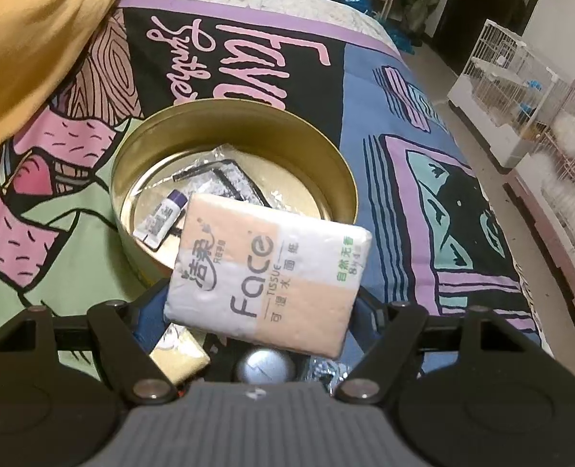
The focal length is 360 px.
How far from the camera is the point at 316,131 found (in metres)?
0.437

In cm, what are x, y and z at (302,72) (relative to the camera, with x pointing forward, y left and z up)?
(64.0, -3.3, 30.9)

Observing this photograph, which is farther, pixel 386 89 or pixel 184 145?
pixel 386 89

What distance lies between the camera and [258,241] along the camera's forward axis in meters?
0.119

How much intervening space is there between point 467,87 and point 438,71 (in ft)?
2.172

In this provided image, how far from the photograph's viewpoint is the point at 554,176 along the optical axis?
124.9cm

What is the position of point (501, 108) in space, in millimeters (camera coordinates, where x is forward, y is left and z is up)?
(1614, -1192, 647)

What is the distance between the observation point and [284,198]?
0.460m

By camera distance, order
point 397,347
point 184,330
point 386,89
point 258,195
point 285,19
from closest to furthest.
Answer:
point 397,347, point 184,330, point 258,195, point 386,89, point 285,19

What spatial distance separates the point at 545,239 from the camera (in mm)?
1292

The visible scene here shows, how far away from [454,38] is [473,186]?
2.478 metres

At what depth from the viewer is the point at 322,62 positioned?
67.4cm

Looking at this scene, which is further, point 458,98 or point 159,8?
point 458,98

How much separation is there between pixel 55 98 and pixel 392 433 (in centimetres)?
62.9

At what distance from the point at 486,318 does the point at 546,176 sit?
65.33 inches

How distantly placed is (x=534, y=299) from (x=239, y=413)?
1.511 meters

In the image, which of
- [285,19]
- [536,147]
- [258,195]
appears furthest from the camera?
[536,147]

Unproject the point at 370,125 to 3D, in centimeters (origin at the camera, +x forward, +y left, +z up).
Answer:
(58.2, -14.5, 18.2)

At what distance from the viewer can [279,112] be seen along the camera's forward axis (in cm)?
44.8

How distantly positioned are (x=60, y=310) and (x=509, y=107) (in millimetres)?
2043

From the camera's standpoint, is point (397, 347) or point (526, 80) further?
point (526, 80)

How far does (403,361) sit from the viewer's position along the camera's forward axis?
0.075 metres

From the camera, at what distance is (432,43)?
102.31 inches
